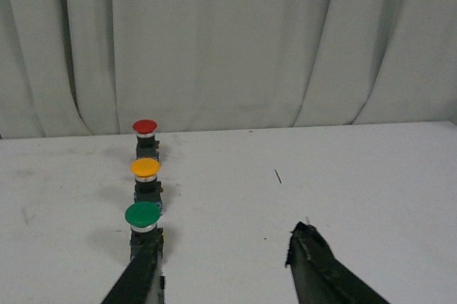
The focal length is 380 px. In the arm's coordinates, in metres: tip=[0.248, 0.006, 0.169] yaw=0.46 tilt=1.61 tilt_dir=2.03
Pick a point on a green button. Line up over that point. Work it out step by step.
Green button: pixel (143, 215)
Spot straight below the gripper: below the image
Offset right in the image ≈ -0.051 m
Offset up in the image ≈ 0.249 m
Image right, in the arm's axes = (cos(yaw), sin(yaw)) = (cos(0.46), sin(0.46)) = (0.896, 0.444)
Image up, in the arm's axes = (-sin(yaw), cos(yaw)) = (-0.444, 0.896)
Move = offset right × image right + offset up × image up = -0.051 × (0.896, 0.444) + 0.249 × (-0.444, 0.896) = (-0.156, 0.200) m
New position = tip + move = (0.248, 0.006) + (-0.156, 0.200) = (0.092, 0.206) m
Distance to move = √((-0.156)² + 0.200²) = 0.254 m
Lined up before moving (within 0.02 m)? 0.254 ≥ 0.02, so no
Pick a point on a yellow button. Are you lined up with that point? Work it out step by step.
Yellow button: pixel (145, 168)
Spot straight below the gripper: below the image
Offset right in the image ≈ -0.056 m
Offset up in the image ≈ 0.340 m
Image right, in the arm's axes = (cos(yaw), sin(yaw)) = (cos(0.46), sin(0.46)) = (0.896, 0.444)
Image up, in the arm's axes = (-sin(yaw), cos(yaw)) = (-0.444, 0.896)
Move = offset right × image right + offset up × image up = -0.056 × (0.896, 0.444) + 0.340 × (-0.444, 0.896) = (-0.201, 0.280) m
New position = tip + move = (0.248, 0.006) + (-0.201, 0.280) = (0.047, 0.286) m
Distance to move = √((-0.201)² + 0.280²) = 0.345 m
Lined up (within 0.02 m)? 0.345 ≥ 0.02, so no
